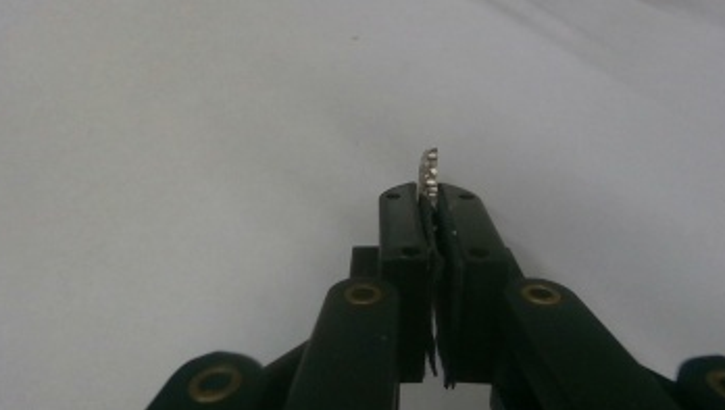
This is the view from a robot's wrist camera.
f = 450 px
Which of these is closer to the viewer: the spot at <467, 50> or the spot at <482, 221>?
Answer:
spot at <482, 221>
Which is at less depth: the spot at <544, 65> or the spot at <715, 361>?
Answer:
spot at <715, 361>
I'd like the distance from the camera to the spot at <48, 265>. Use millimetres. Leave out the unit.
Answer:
143
